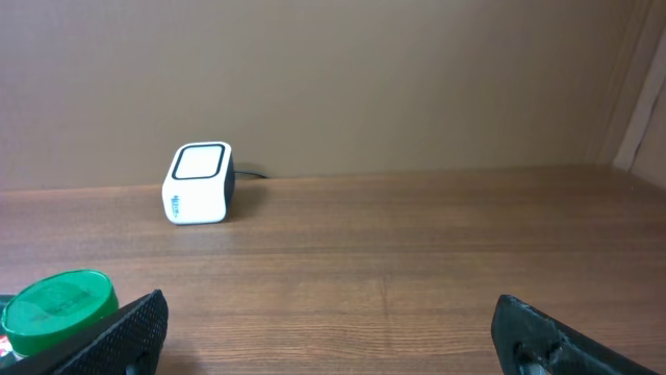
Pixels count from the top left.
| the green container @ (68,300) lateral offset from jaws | 8 inches to the left. |
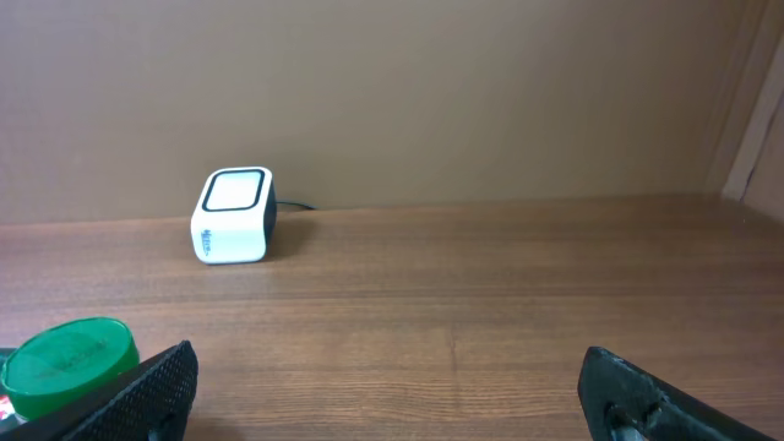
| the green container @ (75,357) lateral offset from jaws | 8 inches to the left. |
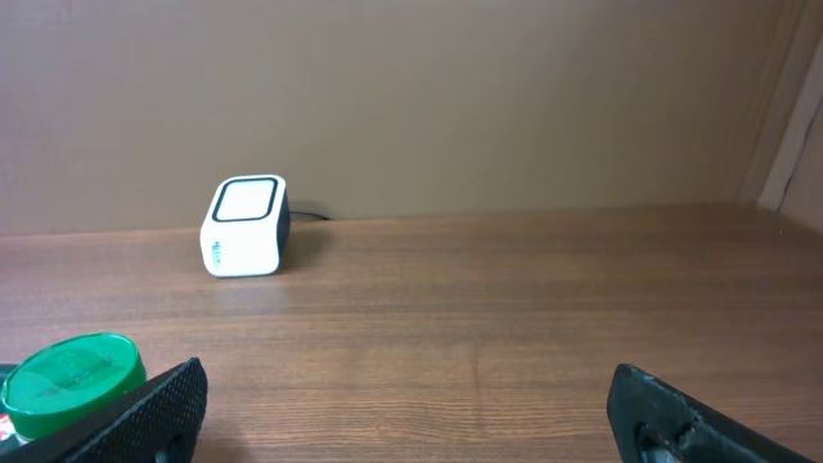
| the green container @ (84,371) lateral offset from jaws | 8 inches to the left. |
